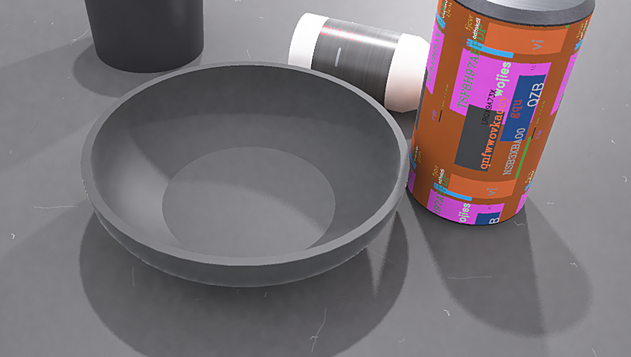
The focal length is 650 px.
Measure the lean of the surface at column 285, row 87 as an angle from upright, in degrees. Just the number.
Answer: 18
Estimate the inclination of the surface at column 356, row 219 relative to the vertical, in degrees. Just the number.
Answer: 55
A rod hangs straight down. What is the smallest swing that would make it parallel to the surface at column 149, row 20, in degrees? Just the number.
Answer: 2
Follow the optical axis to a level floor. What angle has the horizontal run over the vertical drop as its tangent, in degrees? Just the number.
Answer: 49
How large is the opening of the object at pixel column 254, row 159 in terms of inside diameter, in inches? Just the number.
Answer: 6
